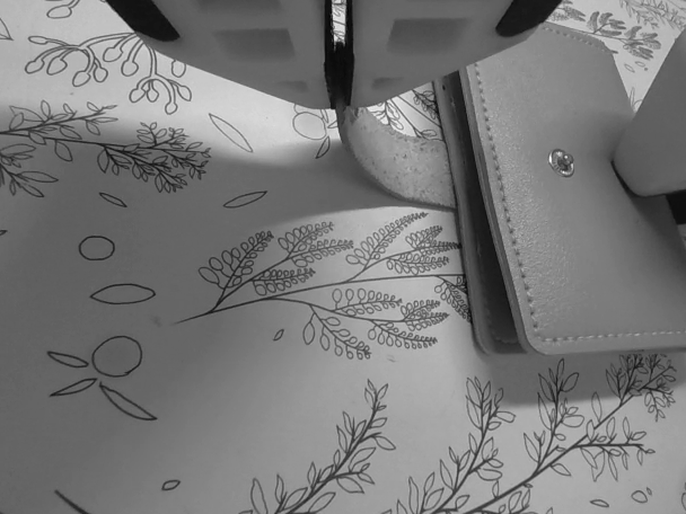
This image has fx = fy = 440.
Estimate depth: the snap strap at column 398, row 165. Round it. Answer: Roughly 12 cm.
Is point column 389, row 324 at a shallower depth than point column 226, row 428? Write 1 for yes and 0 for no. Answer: 0
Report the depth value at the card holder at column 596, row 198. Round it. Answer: Roughly 12 cm.
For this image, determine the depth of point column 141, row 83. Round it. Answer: Roughly 11 cm.
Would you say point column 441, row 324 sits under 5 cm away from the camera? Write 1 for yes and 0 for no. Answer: 0
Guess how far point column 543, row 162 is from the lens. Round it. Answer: Roughly 12 cm.
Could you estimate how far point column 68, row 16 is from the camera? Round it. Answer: Roughly 11 cm.
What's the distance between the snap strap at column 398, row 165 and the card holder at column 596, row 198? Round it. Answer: Roughly 6 cm.
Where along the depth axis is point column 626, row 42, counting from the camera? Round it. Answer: Roughly 20 cm.
